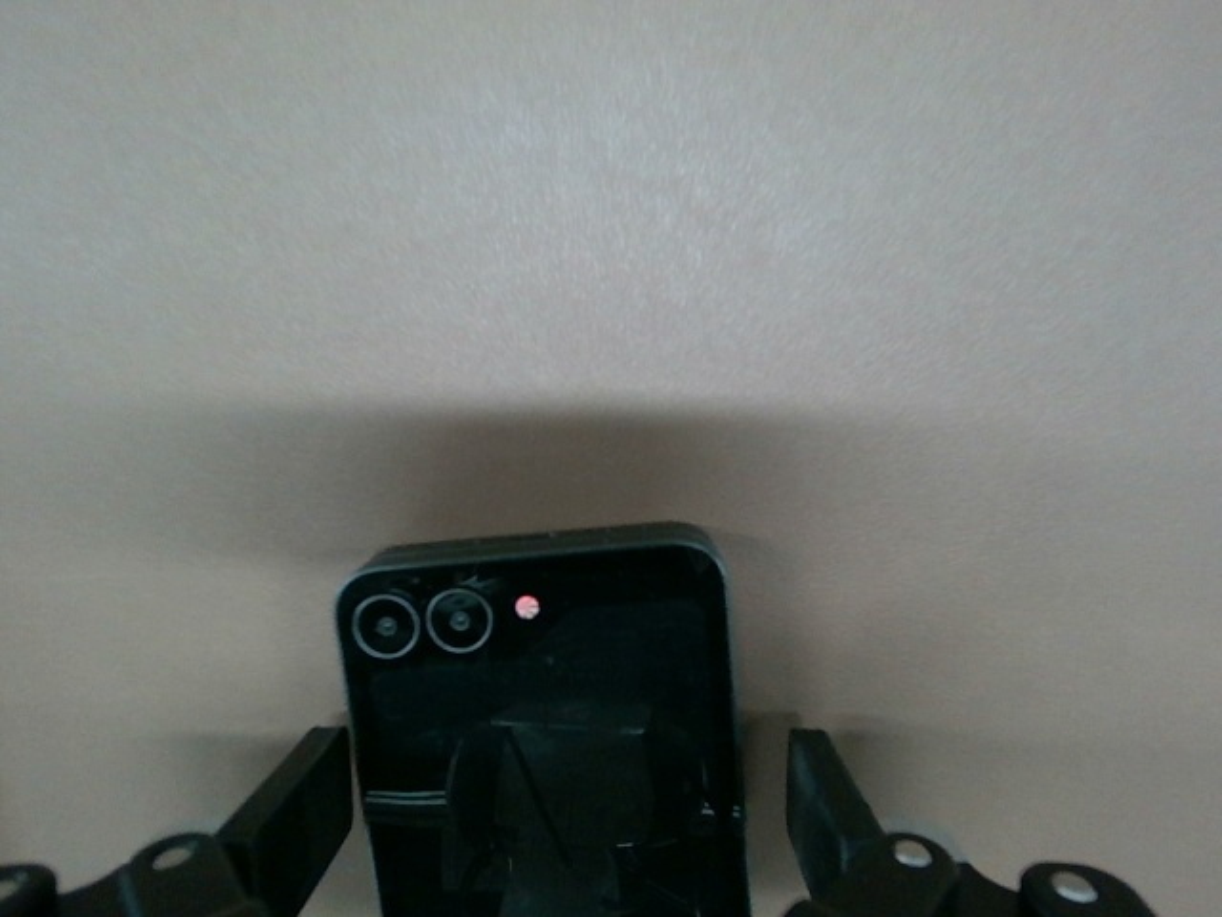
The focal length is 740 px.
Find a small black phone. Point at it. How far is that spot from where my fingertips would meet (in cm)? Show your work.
Where the fingertips would meet: pixel (570, 746), depth ≈ 16.4 cm
Small black phone: pixel (541, 679), depth ≈ 12.8 cm
Ahead = object depth - fingertip depth = 12.8 - 16.4 = -3.6 cm
Right of the fingertips ≈ -0.3 cm
Down from the fingertips ≈ -2.5 cm
Total distance = √(ahead² + right² + down²) = √((-3.6)² + (-0.3)² + (-2.5)²) = 4.4 cm
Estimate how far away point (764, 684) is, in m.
0.146
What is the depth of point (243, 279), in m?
0.129
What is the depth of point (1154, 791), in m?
0.151
